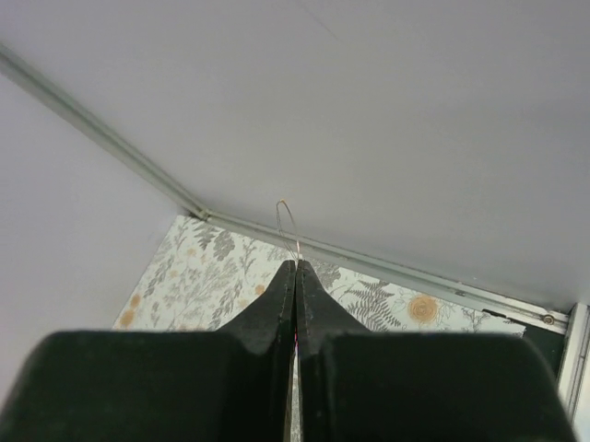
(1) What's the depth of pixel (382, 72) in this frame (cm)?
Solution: 24.9 cm
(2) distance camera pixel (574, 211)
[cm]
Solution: 28.8 cm
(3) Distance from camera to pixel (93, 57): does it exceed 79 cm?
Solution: no
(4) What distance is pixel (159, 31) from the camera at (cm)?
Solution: 32.0 cm
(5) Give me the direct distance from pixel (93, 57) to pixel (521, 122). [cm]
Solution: 44.9 cm
